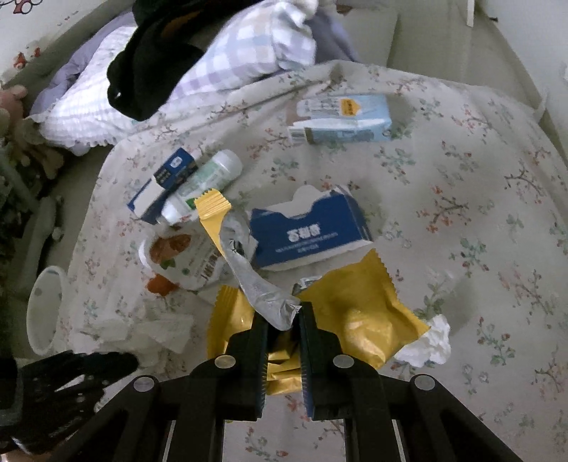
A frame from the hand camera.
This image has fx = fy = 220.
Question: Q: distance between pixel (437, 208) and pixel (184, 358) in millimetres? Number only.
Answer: 293

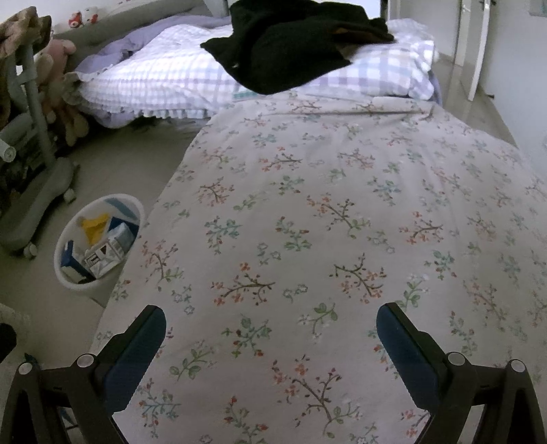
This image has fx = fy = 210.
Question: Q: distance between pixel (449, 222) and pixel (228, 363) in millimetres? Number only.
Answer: 307

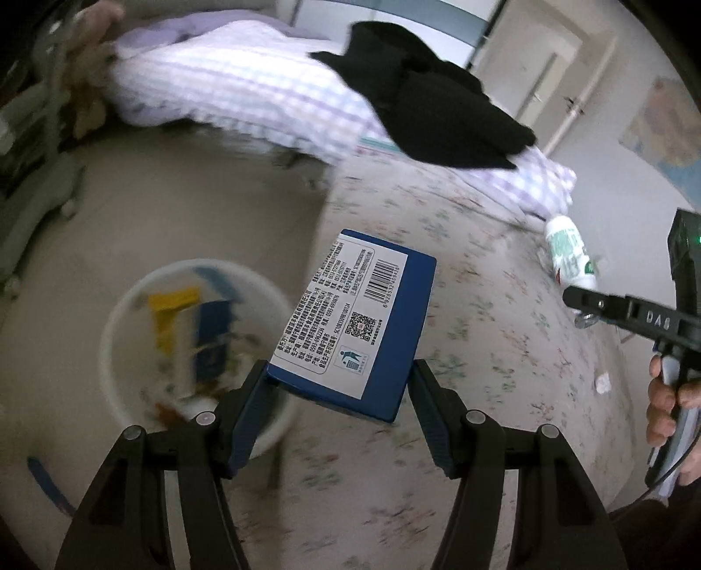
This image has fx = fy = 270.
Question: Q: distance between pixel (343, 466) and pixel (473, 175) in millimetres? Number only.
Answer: 447

